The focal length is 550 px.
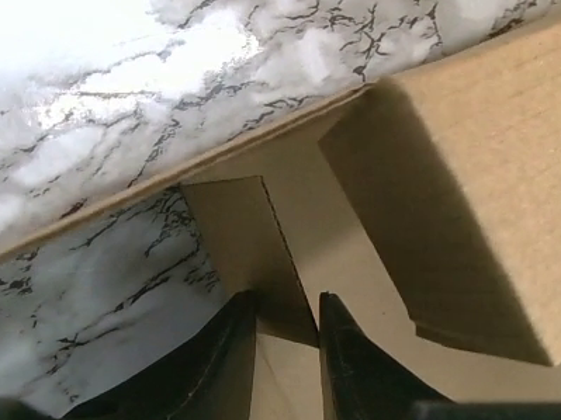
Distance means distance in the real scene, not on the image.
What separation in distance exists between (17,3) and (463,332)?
12.4 centimetres

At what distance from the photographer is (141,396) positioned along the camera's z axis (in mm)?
80

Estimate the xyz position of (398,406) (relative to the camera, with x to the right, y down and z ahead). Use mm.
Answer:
(16, 27, 73)

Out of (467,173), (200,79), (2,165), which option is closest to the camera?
(467,173)

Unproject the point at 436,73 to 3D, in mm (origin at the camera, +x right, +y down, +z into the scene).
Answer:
(22, -19, 78)

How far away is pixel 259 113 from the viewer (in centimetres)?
16.8

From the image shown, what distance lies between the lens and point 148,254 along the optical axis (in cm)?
15.3

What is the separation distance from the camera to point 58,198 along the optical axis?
141mm

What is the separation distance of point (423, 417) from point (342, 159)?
0.069 m

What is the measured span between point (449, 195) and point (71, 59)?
0.346 ft

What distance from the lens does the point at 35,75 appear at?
0.137 m

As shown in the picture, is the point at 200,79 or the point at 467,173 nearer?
the point at 467,173

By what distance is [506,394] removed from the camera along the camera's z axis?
22.9cm

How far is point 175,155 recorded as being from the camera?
156 mm

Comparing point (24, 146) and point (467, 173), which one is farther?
point (24, 146)

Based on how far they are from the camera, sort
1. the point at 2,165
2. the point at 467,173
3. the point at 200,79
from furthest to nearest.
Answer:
the point at 200,79 → the point at 2,165 → the point at 467,173

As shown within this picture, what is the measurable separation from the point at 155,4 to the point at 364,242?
99 millimetres

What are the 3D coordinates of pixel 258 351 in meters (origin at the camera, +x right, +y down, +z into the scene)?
(-0.007, 0.044, 0.170)

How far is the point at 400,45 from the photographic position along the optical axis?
0.196 meters

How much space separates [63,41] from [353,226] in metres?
0.103

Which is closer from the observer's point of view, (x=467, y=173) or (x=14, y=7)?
(x=467, y=173)

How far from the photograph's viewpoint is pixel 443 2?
206 millimetres

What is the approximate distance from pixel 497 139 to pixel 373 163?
20 mm
